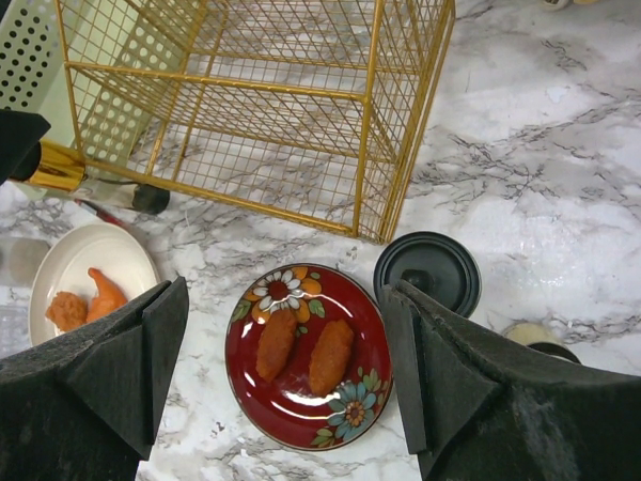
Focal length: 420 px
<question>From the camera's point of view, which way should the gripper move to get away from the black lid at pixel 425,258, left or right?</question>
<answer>left</answer>
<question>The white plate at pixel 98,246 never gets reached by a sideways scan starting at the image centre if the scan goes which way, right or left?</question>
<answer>right</answer>
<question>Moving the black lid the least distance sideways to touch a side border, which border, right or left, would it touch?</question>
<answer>right</answer>
